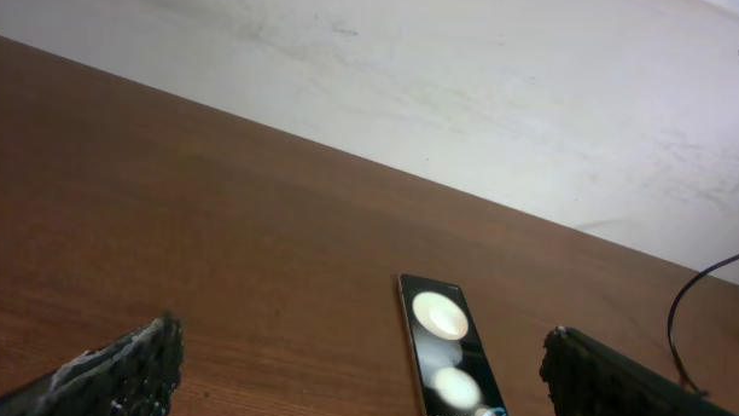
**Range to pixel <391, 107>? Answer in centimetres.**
58.6

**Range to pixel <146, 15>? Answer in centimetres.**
52.9

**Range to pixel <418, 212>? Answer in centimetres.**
53.6

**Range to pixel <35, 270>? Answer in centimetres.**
27.0

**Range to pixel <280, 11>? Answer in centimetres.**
52.3

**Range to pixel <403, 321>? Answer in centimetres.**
35.4

